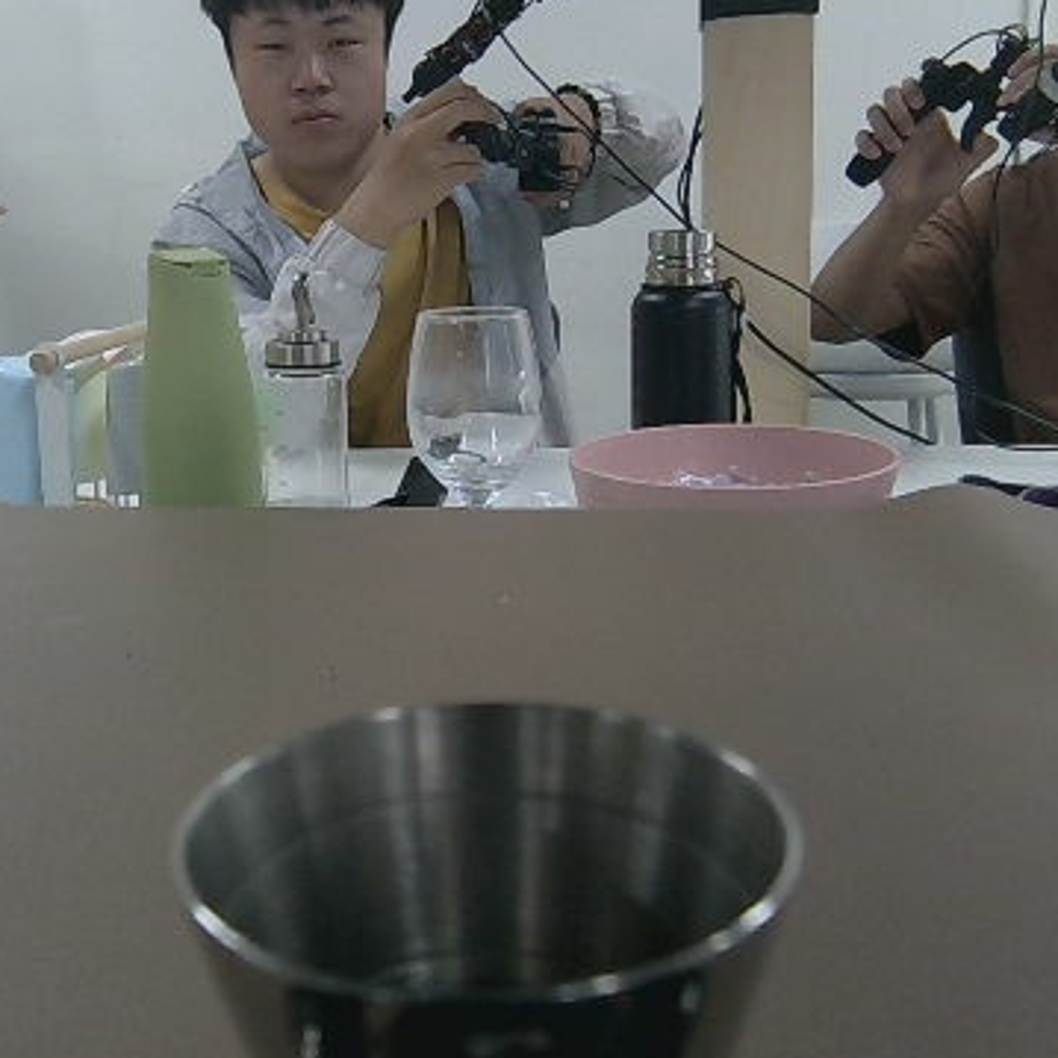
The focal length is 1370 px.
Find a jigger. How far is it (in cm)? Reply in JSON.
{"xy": [484, 920], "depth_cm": 12.5}
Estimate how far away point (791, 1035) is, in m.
0.266
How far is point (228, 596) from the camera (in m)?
0.568
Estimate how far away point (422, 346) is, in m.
0.769
